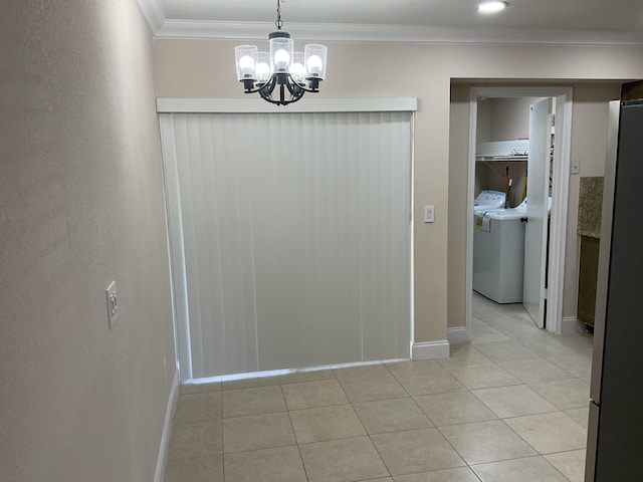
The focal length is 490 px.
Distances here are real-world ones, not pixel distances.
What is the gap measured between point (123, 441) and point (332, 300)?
2.12 metres

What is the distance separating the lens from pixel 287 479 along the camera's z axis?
2.37 metres

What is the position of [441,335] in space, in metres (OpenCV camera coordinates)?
(0.93, 0.74, 3.78)

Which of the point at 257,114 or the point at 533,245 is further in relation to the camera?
the point at 533,245

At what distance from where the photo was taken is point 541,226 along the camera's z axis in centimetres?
439

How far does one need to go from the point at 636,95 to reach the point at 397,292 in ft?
8.27

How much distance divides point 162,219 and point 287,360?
1.37m

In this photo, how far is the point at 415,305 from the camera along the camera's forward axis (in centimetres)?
370

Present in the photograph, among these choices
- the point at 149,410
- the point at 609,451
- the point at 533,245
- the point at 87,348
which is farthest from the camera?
the point at 533,245

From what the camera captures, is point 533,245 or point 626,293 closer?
point 626,293

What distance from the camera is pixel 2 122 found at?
2.78ft

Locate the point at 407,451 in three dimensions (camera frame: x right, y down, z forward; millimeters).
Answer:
(455, 1115, 2574)

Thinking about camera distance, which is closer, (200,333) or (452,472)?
(452,472)

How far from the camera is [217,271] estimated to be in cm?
339

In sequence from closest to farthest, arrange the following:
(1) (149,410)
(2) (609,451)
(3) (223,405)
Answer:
(2) (609,451) → (1) (149,410) → (3) (223,405)

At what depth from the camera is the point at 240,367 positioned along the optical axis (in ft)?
11.6

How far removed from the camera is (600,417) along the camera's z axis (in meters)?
1.61

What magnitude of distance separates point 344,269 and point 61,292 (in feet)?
8.47

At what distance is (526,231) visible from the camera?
191 inches

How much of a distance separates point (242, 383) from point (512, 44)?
123 inches

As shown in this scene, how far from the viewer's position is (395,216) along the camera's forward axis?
3.58 m

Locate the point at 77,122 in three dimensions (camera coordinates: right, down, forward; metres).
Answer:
(-0.68, -0.33, 1.35)

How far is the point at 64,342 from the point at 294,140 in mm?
2471
